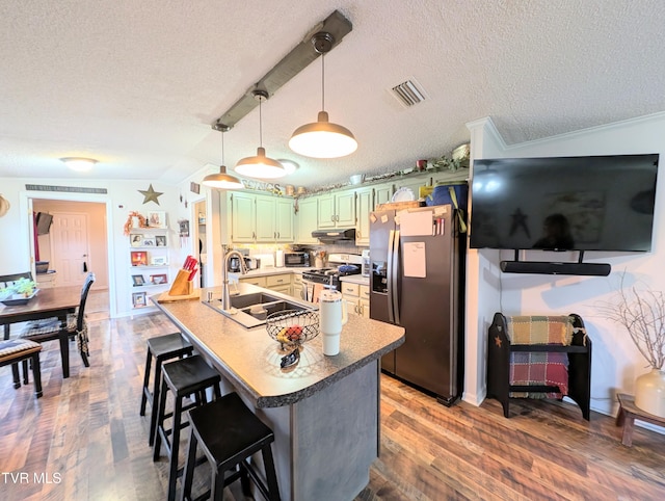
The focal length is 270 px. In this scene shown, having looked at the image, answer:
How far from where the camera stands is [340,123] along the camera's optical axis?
228 centimetres

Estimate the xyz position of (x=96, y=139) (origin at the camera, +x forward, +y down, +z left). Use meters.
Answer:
(2.69, -1.11, 2.37)

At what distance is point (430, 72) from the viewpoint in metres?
1.65

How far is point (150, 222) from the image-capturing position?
193 inches

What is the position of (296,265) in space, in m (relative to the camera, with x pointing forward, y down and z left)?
(4.82, 0.27, 0.64)

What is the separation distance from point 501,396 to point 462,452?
2.27ft

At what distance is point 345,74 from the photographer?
1.70m

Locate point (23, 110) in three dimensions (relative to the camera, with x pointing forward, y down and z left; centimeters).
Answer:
(201, -105, 232)

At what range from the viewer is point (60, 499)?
146cm

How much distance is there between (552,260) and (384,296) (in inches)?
59.5

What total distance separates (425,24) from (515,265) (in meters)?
1.82

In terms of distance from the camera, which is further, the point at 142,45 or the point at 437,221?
the point at 437,221

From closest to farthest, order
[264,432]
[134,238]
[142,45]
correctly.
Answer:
[264,432]
[142,45]
[134,238]

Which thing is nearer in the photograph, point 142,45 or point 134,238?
point 142,45

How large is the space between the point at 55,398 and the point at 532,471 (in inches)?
147

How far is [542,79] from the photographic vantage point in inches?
63.2

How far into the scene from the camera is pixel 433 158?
296 centimetres

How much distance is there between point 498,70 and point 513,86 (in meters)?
0.22

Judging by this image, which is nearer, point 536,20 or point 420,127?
point 536,20

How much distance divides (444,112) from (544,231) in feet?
3.87

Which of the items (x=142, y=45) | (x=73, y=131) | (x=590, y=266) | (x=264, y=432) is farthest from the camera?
(x=73, y=131)

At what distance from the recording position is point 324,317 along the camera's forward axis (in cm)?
113

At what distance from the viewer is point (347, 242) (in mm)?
4293
